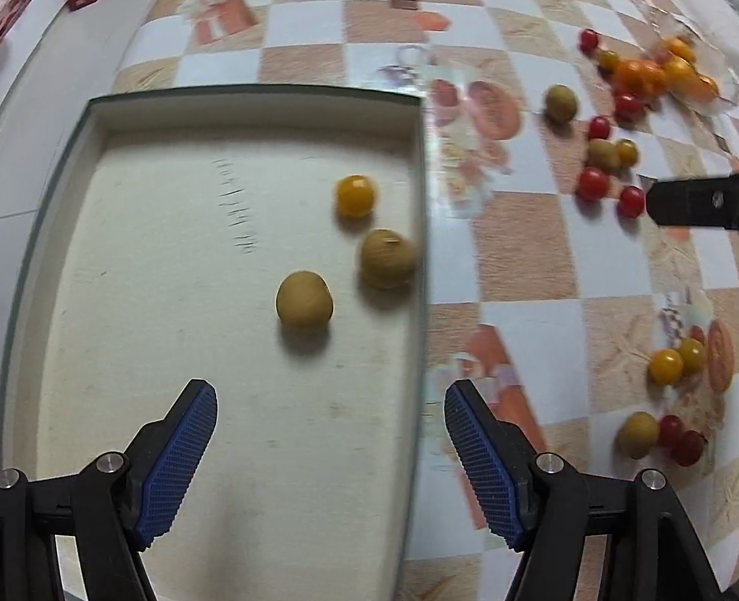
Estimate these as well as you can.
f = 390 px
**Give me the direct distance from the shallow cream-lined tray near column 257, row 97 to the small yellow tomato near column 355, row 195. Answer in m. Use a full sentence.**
Measured point to point, the shallow cream-lined tray near column 257, row 97 and the small yellow tomato near column 355, row 195 are 0.082m apart.

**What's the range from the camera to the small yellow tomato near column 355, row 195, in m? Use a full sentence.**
The range from the camera to the small yellow tomato near column 355, row 195 is 0.184m.

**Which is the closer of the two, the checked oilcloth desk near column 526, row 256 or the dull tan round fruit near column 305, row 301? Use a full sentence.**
Measured from the camera, the closer of the checked oilcloth desk near column 526, row 256 and the dull tan round fruit near column 305, row 301 is the dull tan round fruit.

